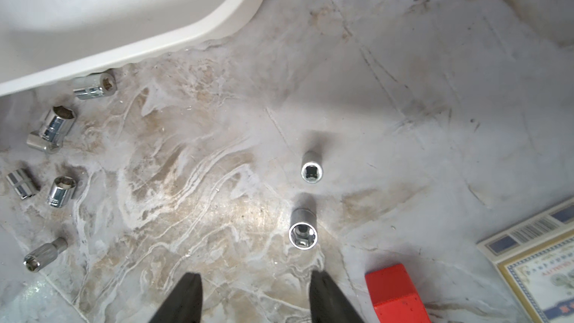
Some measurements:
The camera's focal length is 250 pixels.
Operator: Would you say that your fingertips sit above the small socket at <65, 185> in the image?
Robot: No
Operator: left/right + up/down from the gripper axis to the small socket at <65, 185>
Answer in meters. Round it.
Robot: Left 0.17 m / down 0.04 m
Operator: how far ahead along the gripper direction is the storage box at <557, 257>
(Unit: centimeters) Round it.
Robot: 4 cm
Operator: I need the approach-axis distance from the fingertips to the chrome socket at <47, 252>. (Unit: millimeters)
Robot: 96 mm
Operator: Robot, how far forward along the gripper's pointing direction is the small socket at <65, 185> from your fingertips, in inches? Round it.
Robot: 5 in
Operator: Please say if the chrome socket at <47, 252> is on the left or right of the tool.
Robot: Left
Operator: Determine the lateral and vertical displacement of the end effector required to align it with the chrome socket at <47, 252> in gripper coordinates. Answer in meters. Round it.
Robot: Left 0.19 m / down 0.10 m
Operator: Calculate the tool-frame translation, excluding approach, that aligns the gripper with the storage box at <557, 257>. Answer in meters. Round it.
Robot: Right 0.17 m / down 0.03 m
